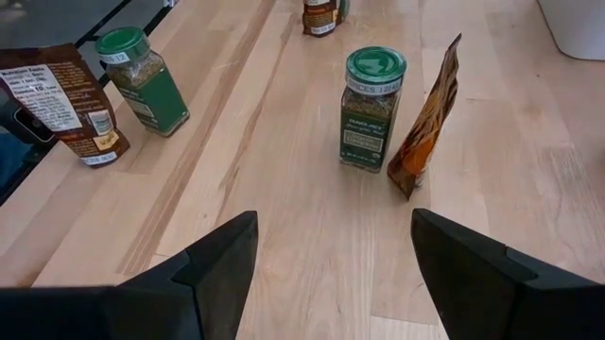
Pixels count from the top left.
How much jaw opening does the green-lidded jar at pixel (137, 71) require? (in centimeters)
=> Roughly 5.1 centimeters.
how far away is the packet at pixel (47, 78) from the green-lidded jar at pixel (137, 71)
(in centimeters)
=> Roughly 7.4 centimeters.
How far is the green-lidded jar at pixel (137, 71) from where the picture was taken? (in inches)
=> Roughly 11.2 inches.
